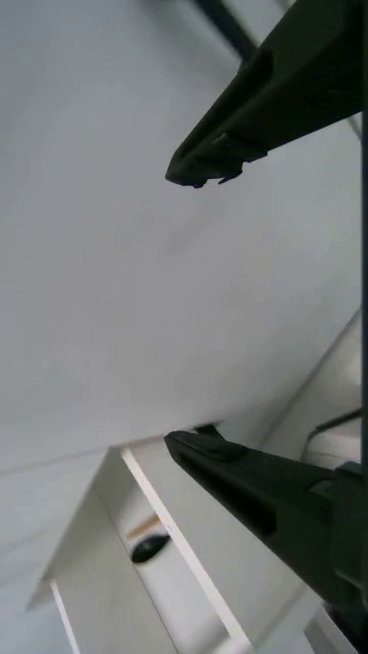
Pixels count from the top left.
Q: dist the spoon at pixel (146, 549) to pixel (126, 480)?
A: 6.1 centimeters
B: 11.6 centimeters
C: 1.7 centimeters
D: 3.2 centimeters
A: B
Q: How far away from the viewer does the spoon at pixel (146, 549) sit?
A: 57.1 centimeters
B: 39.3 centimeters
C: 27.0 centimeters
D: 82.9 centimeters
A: A
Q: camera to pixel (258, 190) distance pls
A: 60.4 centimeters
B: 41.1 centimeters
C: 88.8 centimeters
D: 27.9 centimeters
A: D
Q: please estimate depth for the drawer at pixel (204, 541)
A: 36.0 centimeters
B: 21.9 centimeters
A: A
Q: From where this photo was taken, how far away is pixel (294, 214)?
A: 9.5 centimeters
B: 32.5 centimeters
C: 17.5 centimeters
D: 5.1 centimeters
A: B
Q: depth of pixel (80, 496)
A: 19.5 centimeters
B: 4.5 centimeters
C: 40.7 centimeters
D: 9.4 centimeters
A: C
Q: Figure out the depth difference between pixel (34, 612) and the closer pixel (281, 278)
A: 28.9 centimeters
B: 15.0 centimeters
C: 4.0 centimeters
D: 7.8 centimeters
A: B
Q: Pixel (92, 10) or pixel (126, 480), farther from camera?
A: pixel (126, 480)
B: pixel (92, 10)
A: A
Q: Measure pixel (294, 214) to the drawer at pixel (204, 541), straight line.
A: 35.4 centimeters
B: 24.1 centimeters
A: A
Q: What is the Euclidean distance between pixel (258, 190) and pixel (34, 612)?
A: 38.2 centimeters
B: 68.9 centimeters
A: B
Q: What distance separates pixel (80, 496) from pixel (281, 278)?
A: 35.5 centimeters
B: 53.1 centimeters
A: A
